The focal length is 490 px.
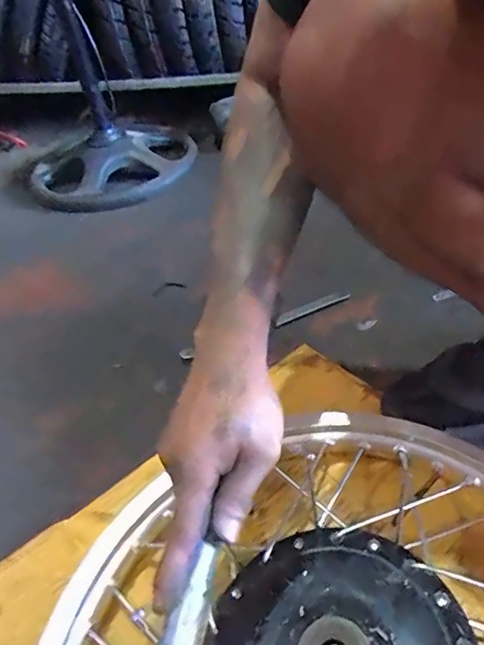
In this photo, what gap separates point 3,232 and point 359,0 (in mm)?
1020

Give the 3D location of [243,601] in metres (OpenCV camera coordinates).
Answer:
(0.002, 0.218, 0.380)

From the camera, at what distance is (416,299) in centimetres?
72.5

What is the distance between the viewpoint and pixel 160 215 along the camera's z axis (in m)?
1.07

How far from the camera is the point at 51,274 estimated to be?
92.1cm

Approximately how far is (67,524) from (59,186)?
2.723 ft

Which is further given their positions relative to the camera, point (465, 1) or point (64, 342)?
point (64, 342)

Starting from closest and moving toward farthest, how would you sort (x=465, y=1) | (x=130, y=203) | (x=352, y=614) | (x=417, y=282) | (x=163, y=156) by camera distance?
(x=465, y=1) → (x=352, y=614) → (x=417, y=282) → (x=130, y=203) → (x=163, y=156)

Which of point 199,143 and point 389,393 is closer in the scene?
point 389,393

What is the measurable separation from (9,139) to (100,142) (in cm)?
28.9

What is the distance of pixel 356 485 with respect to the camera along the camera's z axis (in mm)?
500

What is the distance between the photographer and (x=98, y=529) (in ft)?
1.69

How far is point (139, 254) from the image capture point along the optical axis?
105.0 centimetres

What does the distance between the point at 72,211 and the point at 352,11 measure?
3.028ft

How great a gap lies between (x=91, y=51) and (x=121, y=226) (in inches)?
15.57

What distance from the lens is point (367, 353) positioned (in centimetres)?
67.0

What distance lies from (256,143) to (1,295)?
65.1cm

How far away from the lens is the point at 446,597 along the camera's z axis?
1.144ft

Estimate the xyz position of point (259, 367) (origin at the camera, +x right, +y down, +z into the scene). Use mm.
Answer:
(13, 31, 331)

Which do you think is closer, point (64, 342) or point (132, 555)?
point (132, 555)

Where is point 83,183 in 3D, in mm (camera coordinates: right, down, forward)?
(-342, -303, 1101)

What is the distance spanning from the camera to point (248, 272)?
13.60 inches

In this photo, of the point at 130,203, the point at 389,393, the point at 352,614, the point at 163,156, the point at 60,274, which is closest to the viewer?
the point at 352,614
